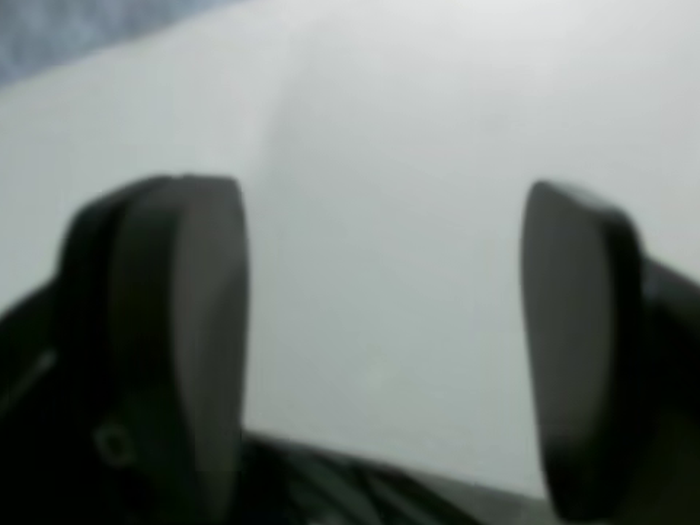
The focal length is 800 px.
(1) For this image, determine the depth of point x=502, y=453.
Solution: Around 30.9 centimetres.
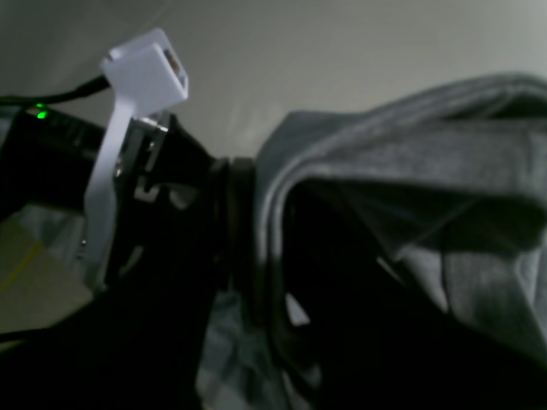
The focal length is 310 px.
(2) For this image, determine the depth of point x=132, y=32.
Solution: Around 29.6 centimetres.
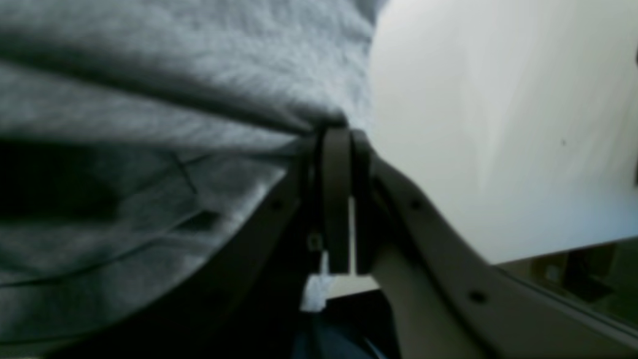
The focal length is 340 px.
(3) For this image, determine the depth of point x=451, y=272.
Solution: Around 6.1 centimetres.
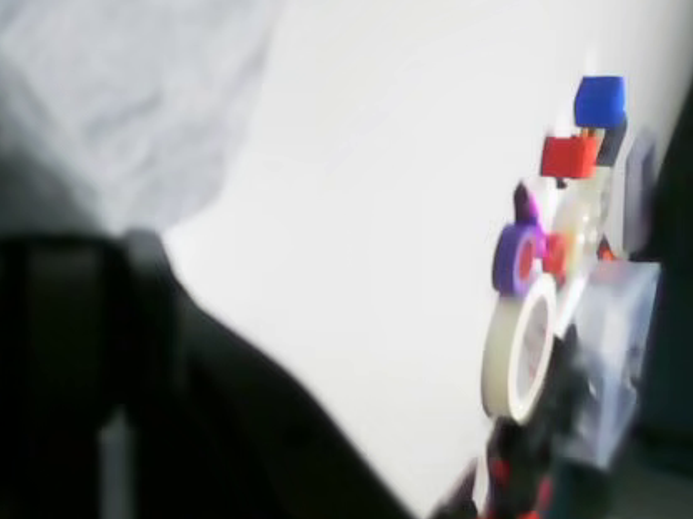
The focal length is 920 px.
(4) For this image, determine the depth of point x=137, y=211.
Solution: Around 30.2 centimetres.
